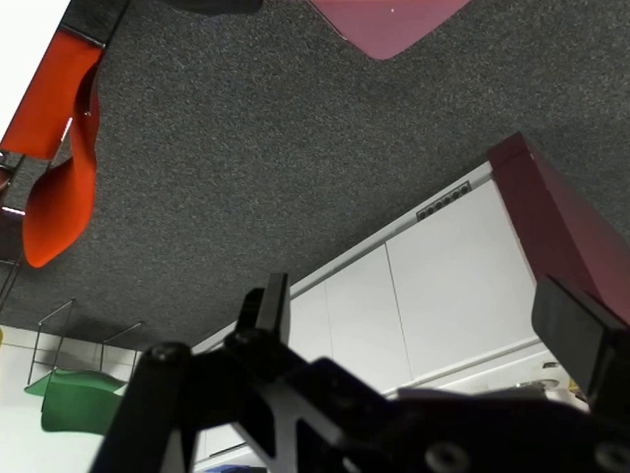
1. Quick one: the pink seat @ column 389, row 30 or the surface at column 512, row 117, which is farther out from the camera? Reply in plain English.
Looks like the surface at column 512, row 117.
2. I'd like the distance from the camera to the surface at column 142, row 179. [metres] Reply in plain English.
Looks like 1.98 m.
3. I'd like to know which is nearer the camera: the surface at column 374, row 149 or the surface at column 37, row 269. Reply in plain English.
The closer one is the surface at column 374, row 149.
4. Work out how far the surface at column 468, row 164 is from the camera's viewpoint. [metres] Reply in plain English.
Somewhere near 2.05 m.
5. Camera-to-surface at column 410, row 175 range in metres? Reply in plain English.
I'd estimate 2.08 m.
